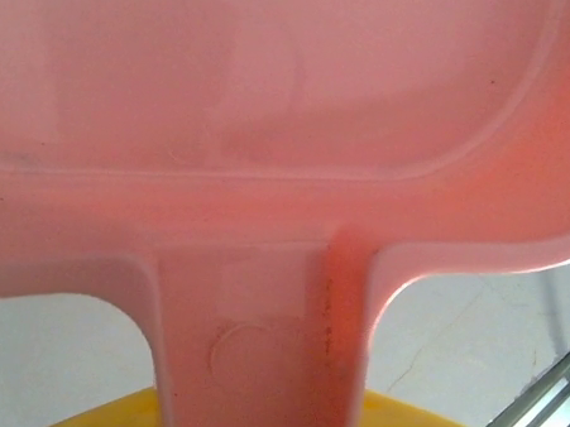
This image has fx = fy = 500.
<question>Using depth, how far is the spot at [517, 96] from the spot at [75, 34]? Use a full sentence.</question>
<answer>The Euclidean distance from the spot at [517, 96] to the spot at [75, 34] measures 7.6 cm.</answer>
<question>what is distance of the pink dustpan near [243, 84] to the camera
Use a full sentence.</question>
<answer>By my estimate, the pink dustpan near [243, 84] is 8.3 cm from the camera.</answer>
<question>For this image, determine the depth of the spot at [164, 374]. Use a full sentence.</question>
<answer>The range from the camera to the spot at [164, 374] is 6.2 cm.</answer>
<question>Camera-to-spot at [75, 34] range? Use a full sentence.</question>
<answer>The estimated depth of the spot at [75, 34] from the camera is 7.7 cm.</answer>
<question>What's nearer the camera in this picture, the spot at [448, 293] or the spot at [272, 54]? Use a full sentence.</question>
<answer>Out of the spot at [448, 293] and the spot at [272, 54], closest to the camera is the spot at [272, 54].</answer>
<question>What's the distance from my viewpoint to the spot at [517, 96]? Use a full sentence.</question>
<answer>The z-distance from the camera to the spot at [517, 96] is 9.1 cm.</answer>
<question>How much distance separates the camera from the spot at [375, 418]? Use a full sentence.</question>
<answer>The distance between the lens and the spot at [375, 418] is 7.5 cm.</answer>
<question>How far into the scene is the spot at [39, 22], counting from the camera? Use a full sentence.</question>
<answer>The camera is separated from the spot at [39, 22] by 7.6 cm.</answer>
